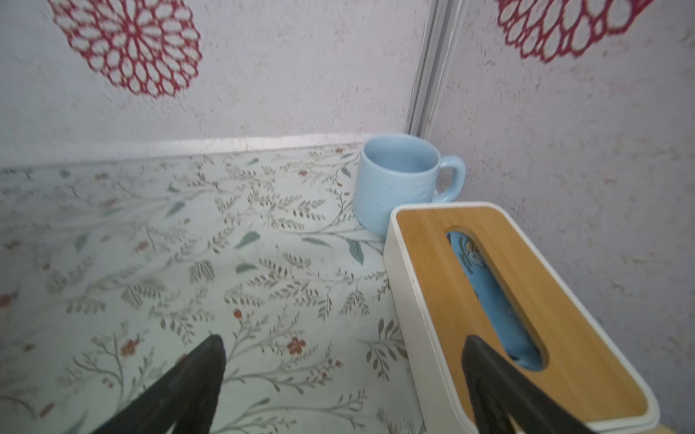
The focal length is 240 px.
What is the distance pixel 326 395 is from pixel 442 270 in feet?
0.43

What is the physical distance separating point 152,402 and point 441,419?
16.0 centimetres

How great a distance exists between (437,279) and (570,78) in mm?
241

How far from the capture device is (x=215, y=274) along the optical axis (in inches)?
10.12

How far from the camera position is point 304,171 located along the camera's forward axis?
0.41m

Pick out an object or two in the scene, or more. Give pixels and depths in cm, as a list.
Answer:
- tissue box (432, 263): 20.7 cm
- blue pack (489, 296): 21.6 cm

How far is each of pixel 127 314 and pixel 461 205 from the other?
33.9 cm

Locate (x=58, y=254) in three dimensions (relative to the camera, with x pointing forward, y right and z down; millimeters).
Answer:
(267, -315, 43)

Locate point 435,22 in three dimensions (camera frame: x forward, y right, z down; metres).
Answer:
(0.405, 0.152, -0.297)

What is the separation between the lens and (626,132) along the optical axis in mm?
209

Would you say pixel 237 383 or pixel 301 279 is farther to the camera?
pixel 301 279

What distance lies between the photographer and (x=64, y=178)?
1.197 ft

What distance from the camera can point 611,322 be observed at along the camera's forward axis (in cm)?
23.2

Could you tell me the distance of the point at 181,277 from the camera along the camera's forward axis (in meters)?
0.25

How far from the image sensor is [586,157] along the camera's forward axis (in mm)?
240

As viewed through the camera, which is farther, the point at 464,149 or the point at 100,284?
the point at 464,149

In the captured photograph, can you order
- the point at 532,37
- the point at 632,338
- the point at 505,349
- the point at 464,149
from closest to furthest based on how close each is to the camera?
the point at 505,349 < the point at 632,338 < the point at 532,37 < the point at 464,149

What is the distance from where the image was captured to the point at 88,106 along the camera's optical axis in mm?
381
